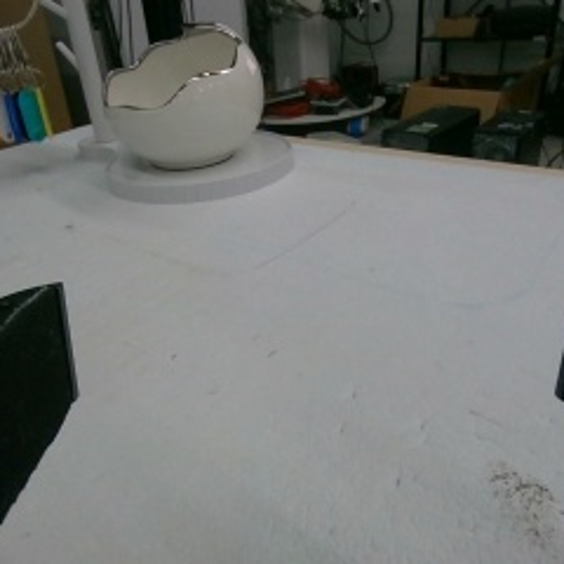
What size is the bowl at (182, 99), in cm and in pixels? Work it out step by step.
Actual size: about 12.7 cm
Edge pixels: (120, 141), (256, 63)
Size in pixels = sqrt((256 - 120)^2 + (141 - 63)^2) = 157 px
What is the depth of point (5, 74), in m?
0.423
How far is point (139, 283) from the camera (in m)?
0.293
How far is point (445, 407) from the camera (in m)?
0.189
